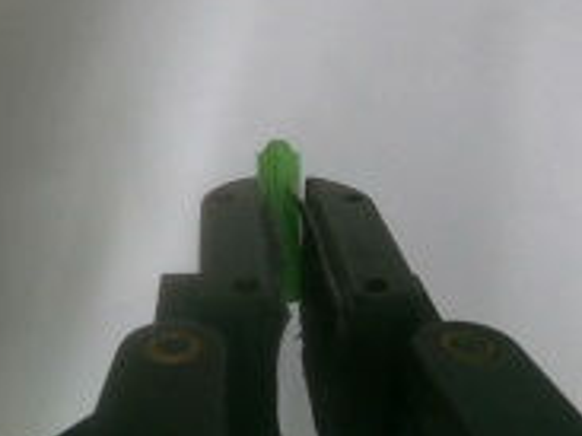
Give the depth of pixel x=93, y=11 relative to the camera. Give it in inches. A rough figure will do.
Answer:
roughly 6 inches
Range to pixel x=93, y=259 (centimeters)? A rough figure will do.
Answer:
roughly 14 centimeters
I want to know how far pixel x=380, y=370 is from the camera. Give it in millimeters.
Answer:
roughly 69 millimeters
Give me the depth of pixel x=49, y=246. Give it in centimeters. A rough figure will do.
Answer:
roughly 14 centimeters
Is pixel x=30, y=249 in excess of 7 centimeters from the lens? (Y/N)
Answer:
Y
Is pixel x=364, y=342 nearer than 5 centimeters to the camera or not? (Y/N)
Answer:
N
